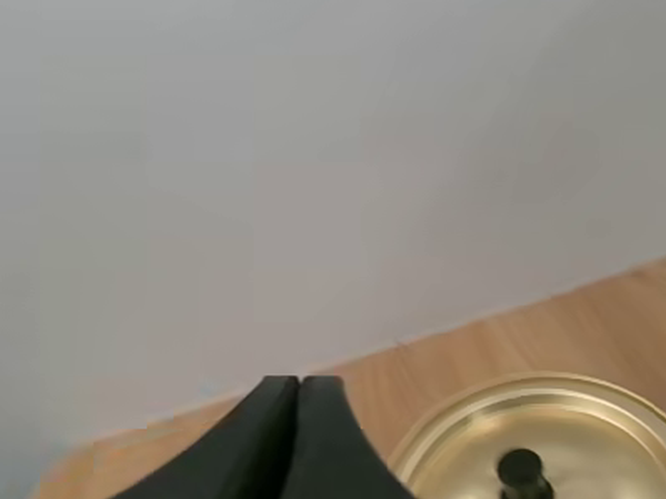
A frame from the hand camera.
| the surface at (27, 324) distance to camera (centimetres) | 53 |
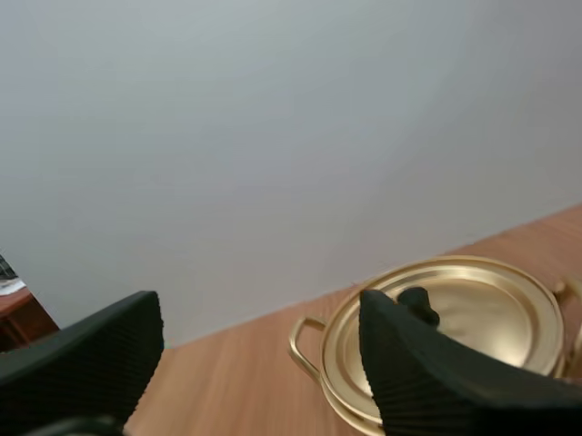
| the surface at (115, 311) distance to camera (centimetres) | 9 |
